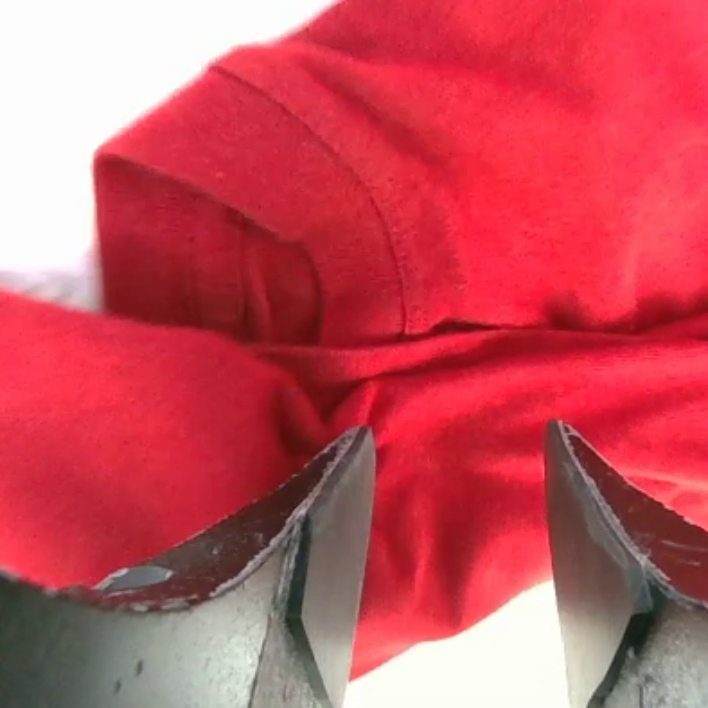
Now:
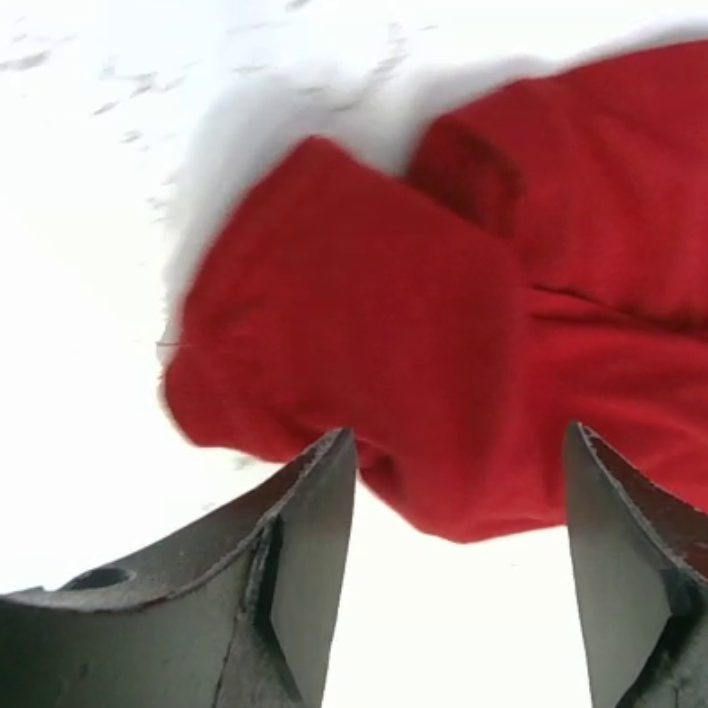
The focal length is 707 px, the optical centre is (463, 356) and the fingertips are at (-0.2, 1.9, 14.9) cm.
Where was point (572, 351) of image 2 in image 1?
[472, 405]
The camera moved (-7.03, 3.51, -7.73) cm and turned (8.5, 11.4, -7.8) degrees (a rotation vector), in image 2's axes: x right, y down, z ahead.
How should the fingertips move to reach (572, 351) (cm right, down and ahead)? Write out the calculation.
Match in image 1: (472, 405)
Lens distortion: small
Corrected for the turn = (472, 405) rotated by (-8.5, -11.4, 7.8) degrees = (314, 505)
Disparity in x = 314 - 572 = -258 px
Pixels from centre = 314 - 463 = -149 px
Depth = (focal length · move right - pixels from centre · move ahead) / disparity = (707 · (-7.03) - (-149) · (-7.73)) / (-258) = (-4970.21 - 1151.77) / (-258) = -6121.98 / (-258) = 23.7 cm
Right of the camera = (x - centre x) · depth / focal length = (572 - 463) · 23.7 / 707 = 3.7 cm
Down from the camera = (y - centre y) · depth / focal length = (351 - 356) · 23.7 / 707 = -0.2 cm
From the fingertips = (right, down, depth) - fingertips = (3.7, -0.2, 23.7) - (-0.2, 1.9, 14.9) = (3.9, -2.1, 8.8) cm
Between the fingers? no
